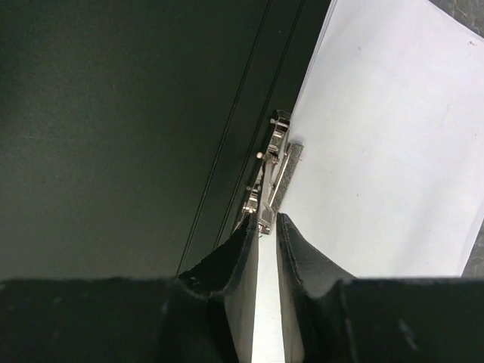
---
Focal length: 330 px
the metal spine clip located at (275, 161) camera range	0.223 m
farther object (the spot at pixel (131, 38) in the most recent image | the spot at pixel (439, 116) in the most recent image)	The spot at pixel (439, 116) in the most recent image
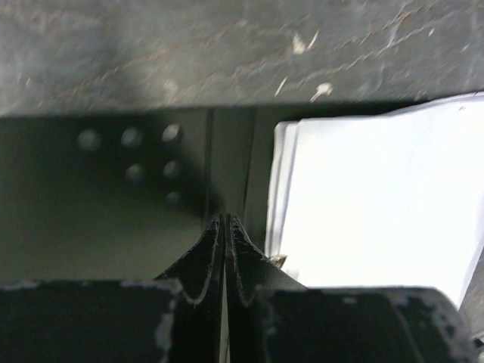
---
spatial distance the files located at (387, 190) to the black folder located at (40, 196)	0.186 m
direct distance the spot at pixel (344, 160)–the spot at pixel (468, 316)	0.365 m
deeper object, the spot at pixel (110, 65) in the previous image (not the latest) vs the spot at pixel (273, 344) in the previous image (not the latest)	The spot at pixel (273, 344) in the previous image (not the latest)
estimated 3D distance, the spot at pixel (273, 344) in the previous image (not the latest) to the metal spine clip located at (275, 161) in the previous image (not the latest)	0.163 m
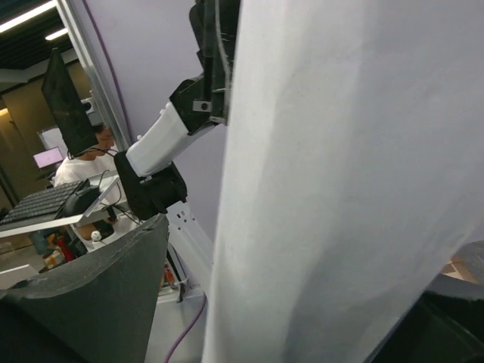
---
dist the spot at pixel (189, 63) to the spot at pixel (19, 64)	3.999 m
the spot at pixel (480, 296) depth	0.056 m
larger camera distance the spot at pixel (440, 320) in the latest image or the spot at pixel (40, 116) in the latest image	The spot at pixel (40, 116) in the latest image
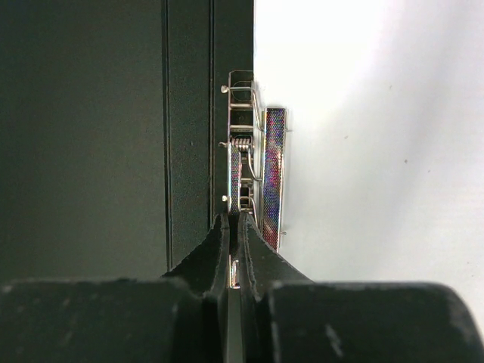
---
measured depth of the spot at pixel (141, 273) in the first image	0.234 m
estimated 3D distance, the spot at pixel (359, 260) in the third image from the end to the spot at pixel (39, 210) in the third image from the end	0.199 m
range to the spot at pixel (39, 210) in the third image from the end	0.120 m
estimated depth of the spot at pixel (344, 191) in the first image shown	0.249 m
